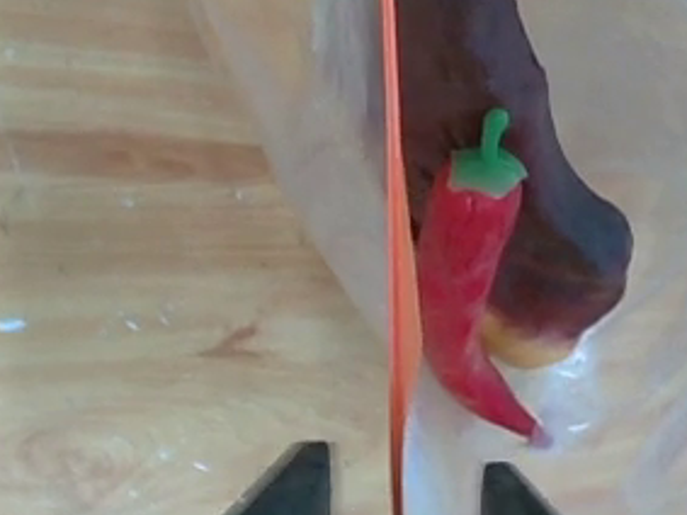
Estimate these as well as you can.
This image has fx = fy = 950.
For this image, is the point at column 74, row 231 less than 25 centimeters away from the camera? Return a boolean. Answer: False
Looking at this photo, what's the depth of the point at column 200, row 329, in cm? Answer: Around 33.2 centimeters.
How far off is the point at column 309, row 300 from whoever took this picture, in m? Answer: 0.352 meters, roughly.
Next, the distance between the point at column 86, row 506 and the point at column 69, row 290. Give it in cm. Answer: roughly 7.1 centimeters
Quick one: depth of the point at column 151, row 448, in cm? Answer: It's roughly 32.2 centimeters from the lens.
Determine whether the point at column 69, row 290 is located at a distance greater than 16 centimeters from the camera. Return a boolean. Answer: True
